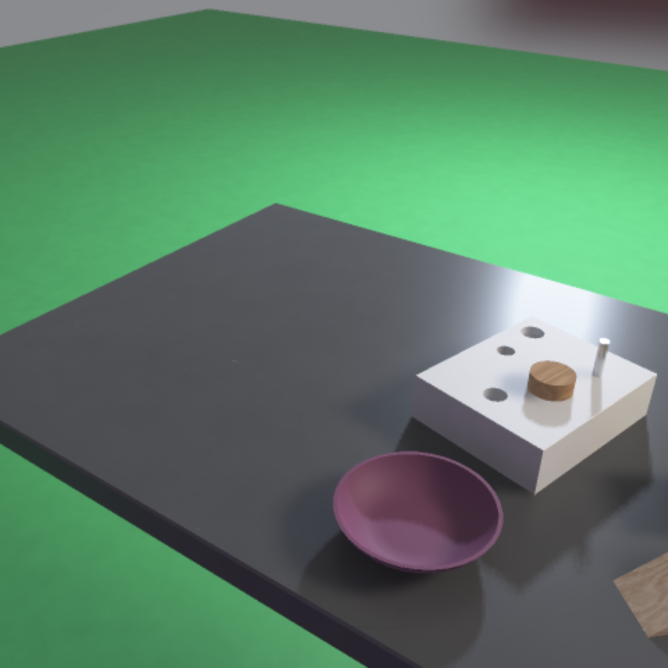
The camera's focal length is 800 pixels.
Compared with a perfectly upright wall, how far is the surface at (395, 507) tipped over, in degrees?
89°
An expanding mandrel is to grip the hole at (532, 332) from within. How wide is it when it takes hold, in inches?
0.9 inches
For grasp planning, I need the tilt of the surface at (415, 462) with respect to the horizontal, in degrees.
58°
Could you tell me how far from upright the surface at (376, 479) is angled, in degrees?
45°
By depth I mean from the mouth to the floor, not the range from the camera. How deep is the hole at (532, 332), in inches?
0.3 inches
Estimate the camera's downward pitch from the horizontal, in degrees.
31°
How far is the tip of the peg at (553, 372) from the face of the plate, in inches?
0.6 inches
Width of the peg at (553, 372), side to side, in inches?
1.5 inches
